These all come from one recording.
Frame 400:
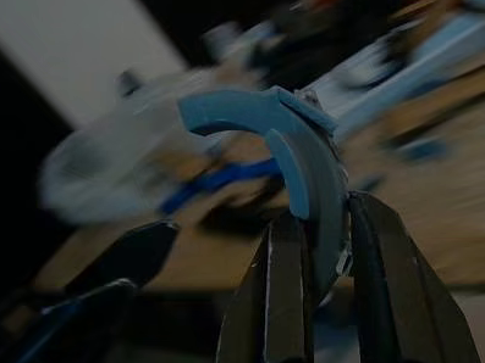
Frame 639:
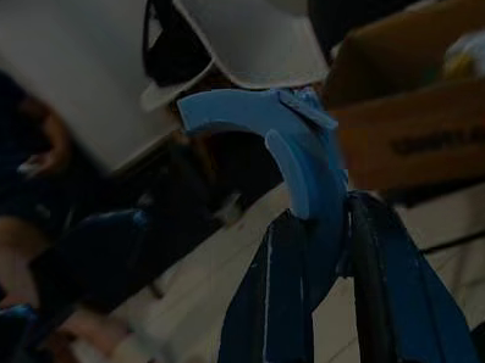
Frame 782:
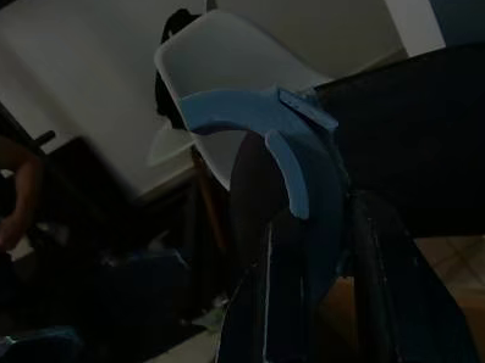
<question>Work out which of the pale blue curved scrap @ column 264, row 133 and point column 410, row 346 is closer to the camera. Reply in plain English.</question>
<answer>Should be point column 410, row 346.</answer>
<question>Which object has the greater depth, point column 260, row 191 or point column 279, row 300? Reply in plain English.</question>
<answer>Probably point column 260, row 191.</answer>
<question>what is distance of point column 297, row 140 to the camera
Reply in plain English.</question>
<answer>Around 10.5 cm.</answer>
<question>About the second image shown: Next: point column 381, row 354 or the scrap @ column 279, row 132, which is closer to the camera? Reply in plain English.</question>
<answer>That's point column 381, row 354.</answer>
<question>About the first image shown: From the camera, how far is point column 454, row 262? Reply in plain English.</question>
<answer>Somewhere near 25.1 cm.</answer>
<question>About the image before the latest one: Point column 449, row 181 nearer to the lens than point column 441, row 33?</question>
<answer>Yes</answer>
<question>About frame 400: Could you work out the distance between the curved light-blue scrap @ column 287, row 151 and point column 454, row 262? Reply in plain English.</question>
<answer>18.4 cm or so.</answer>
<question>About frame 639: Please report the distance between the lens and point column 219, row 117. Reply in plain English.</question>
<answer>It's roughly 12.0 cm from the lens.</answer>
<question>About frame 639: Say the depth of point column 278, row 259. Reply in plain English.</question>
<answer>Looks like 8.4 cm.</answer>
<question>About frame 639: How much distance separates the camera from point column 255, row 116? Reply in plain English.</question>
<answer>The depth is 11.1 cm.</answer>
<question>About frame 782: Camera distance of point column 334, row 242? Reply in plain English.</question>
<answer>Point column 334, row 242 sits about 10.1 cm away.</answer>
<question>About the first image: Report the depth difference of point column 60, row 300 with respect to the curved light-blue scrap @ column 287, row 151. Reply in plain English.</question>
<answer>I'd say 12.3 cm.</answer>
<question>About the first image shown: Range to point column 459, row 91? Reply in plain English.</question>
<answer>It's roughly 36.0 cm from the lens.</answer>
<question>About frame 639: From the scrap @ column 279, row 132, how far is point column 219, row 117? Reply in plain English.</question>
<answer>roughly 2.0 cm</answer>
